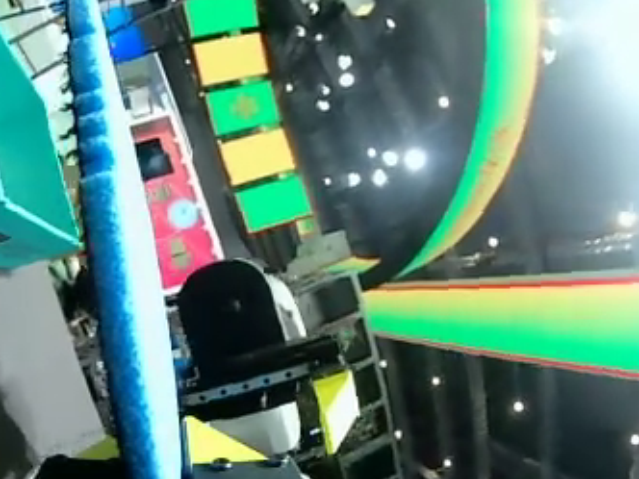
Query: Tell which is farther away: the surface at (174,54) or the surface at (487,433).
Result: surface at (174,54)
Query: Is the camera closer to the surface at (370,247) than to the surface at (470,195)?
Result: No
Query: What's the spatial distance between the surface at (470,195) and the surface at (174,54)? Give it in metres. Leave out the unit.
Result: 5.34
Query: please estimate depth for the surface at (424,91)
Give it in metres. Leave out the unit.
Result: 5.13
Query: Estimate the distance from the camera to the surface at (154,122). Give it in metres. Leave out the unit.
Result: 6.29
Query: Distance of the surface at (191,104) from the lens? Give it in metres. Leave out the unit.
Result: 6.54
Query: Tell me the distance between the surface at (487,433) and the surface at (154,122). Give it in metres. Leave out the unit.
Result: 7.14
Query: Measure the straight-line distance from the surface at (424,91) to the surface at (370,247). Give it in metres. Leave out the unit.
Result: 2.69
